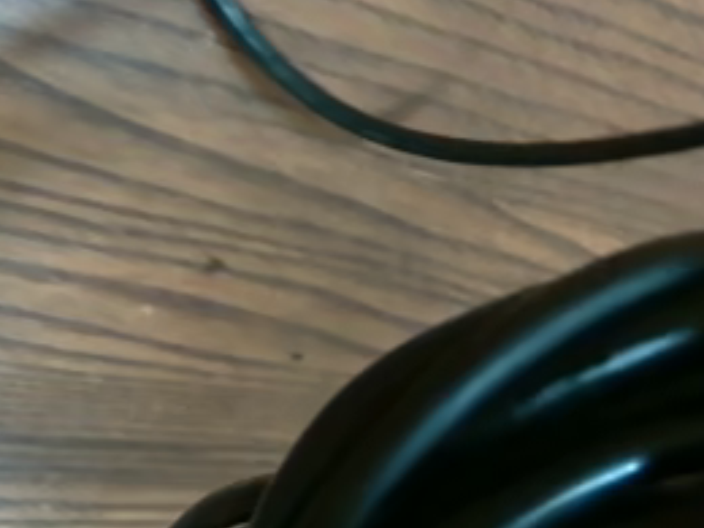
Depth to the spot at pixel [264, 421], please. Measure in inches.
8.2 in.
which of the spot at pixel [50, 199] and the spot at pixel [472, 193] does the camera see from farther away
The spot at pixel [472, 193].
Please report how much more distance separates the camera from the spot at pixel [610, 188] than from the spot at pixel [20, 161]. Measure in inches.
4.0 in.
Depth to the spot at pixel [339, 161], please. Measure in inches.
7.7 in.
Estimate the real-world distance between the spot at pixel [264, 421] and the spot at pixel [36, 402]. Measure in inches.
2.2 in.
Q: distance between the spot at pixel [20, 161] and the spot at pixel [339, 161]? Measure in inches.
2.8 in.
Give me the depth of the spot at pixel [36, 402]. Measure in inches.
6.7 in.
